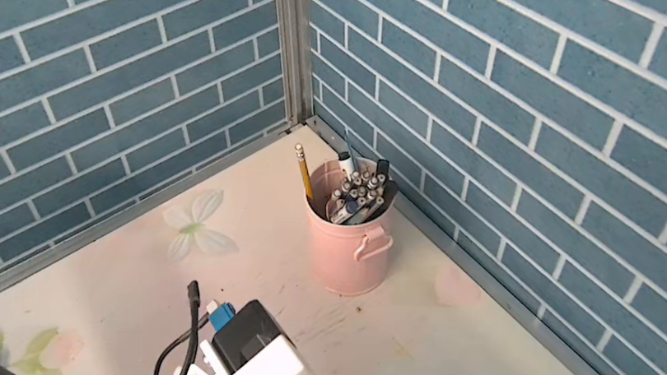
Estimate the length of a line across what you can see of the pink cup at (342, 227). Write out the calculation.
Real span ≈ 7.7 cm
Edge pixels: (311, 229), (387, 226)
Span in pixels = √((387 − 311)² + (229 − 226)²) = 76 px
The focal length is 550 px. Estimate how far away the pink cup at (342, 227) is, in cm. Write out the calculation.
Depth = focal length × real span ÷ span in pixels = 550 × 7.7 ÷ 76 = 55.7 cm
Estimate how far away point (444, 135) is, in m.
0.619
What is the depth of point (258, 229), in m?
0.700
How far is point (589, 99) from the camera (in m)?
0.445
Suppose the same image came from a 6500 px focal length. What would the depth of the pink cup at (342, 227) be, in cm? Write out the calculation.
Depth = focal length × real span ÷ span in pixels = 6500 × 7.7 ÷ 76 = 658.6 cm
